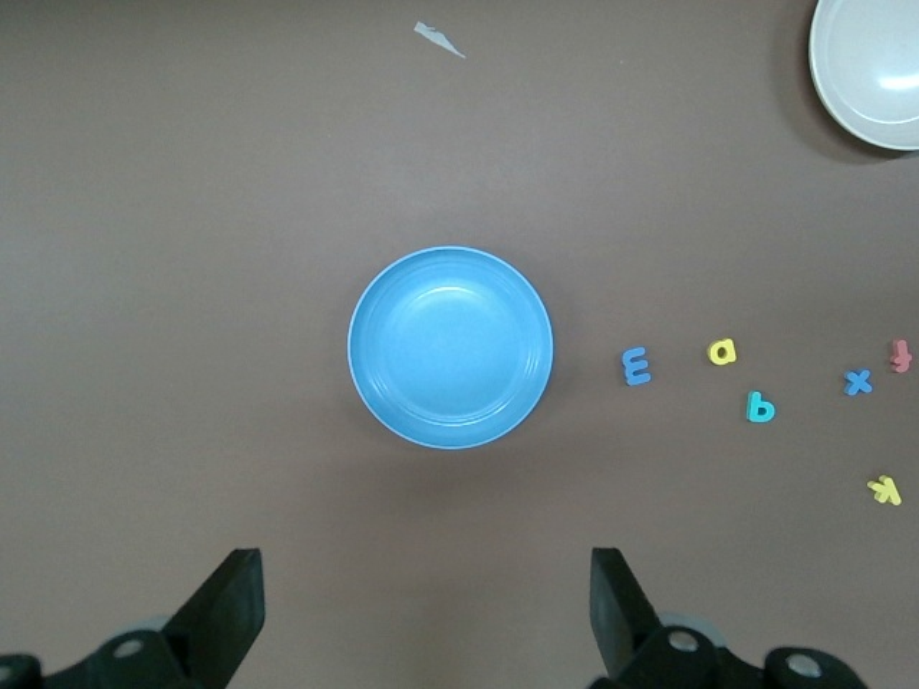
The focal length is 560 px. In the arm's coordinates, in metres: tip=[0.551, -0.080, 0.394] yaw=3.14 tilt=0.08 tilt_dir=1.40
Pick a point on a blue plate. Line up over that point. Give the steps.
Blue plate: at (451, 348)
Where the gripper would land: (459, 345)
Offset right in the picture ≈ -0.007 m
Offset up in the picture ≈ -0.002 m
Picture right, in the arm's axes = (cos(yaw), sin(yaw)) = (cos(3.14), sin(3.14)) = (-1.000, 0.002)
Picture up, in the arm's axes = (-sin(yaw), cos(yaw)) = (-0.002, -1.000)
Move = offset right · picture right + offset up · picture up = -0.007 · (-1.000, 0.002) + (-0.002) · (-0.002, -1.000) = (0.007, 0.002) m
Target = tip + move = (0.551, -0.080) + (0.007, 0.002) = (0.558, -0.078) m
Distance to move = √(0.007² + 0.002²) = 0.007 m
Lined up already (within 0.02 m)? 0.007 < 0.02, so yes
